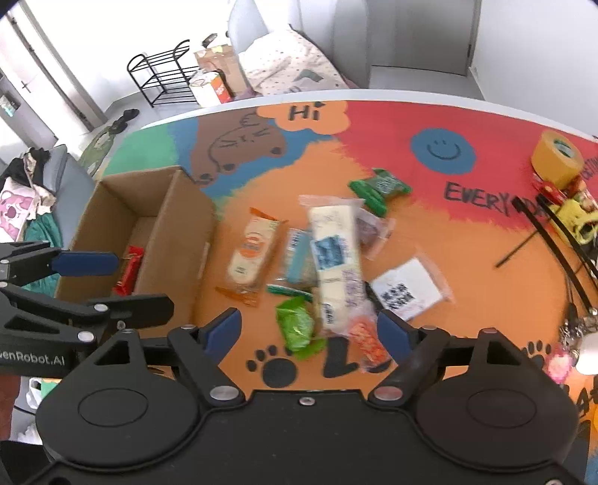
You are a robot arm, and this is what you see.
Locate an orange wrapper and estimate the distance from the camera (centimeters). It may not be in the frame, in which case answer "None".
(368,341), 22.1 centimeters

Give the depth of the spot at pixel (295,295) relative to the camera.
28.4 centimeters

